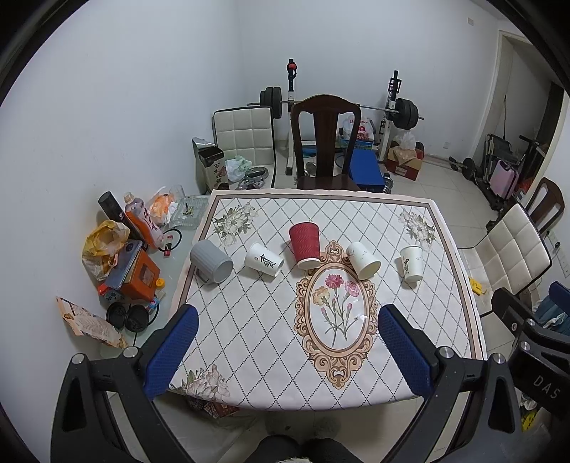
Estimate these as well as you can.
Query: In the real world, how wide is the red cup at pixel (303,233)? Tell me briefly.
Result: Best guess: 0.071 m.
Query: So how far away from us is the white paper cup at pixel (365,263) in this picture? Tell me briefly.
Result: I'd say 0.527 m.
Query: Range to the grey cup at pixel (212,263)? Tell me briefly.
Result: The grey cup at pixel (212,263) sits about 0.532 m away.
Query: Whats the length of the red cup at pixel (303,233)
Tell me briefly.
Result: I'd say 0.126 m.
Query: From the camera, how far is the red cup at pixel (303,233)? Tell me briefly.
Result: Maybe 0.580 m.
